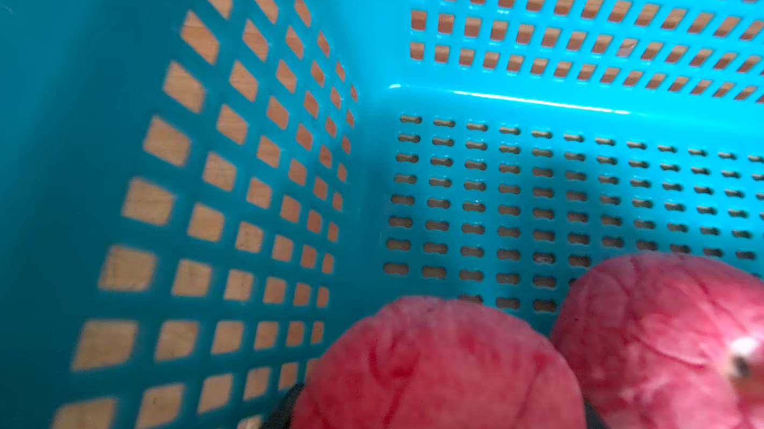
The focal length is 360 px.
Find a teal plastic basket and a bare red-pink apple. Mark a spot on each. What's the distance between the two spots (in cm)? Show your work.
Teal plastic basket: at (82, 109), depth ≈ 5.9 cm
Bare red-pink apple: at (433, 376), depth ≈ 7.4 cm
Gap across the image ≈ 7.5 cm
Depth gap = 7.4 - 5.9 = 1.5 cm
Distance = sqrt(gap across the image^2 + depth gap^2) = sqrt(7.5^2 + 1.5^2) = 7.6 cm
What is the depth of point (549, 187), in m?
0.162
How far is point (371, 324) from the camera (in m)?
0.085
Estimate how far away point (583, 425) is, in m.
0.077
